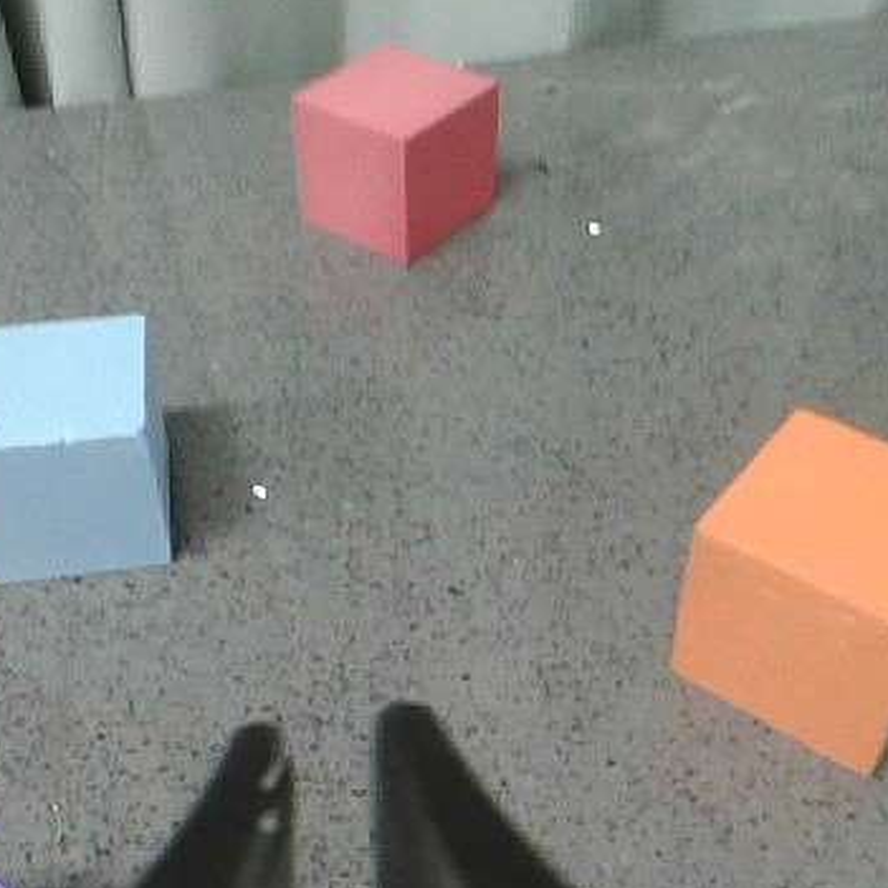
| the orange cube at column 838, row 555 side relative to gripper (left/right) | Right |
| the orange cube at column 838, row 555 offset from the jaw tips along pointing direction | 189 mm |
